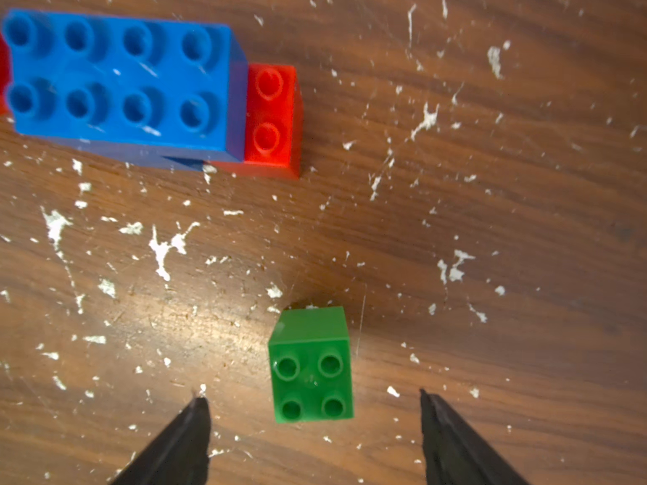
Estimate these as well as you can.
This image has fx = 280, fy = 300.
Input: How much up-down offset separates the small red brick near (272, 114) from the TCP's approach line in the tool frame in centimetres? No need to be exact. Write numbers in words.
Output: Up: eight centimetres.
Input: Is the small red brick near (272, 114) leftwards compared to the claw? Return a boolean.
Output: True
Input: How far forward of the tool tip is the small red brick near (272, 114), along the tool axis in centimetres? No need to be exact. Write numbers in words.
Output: Five centimetres.
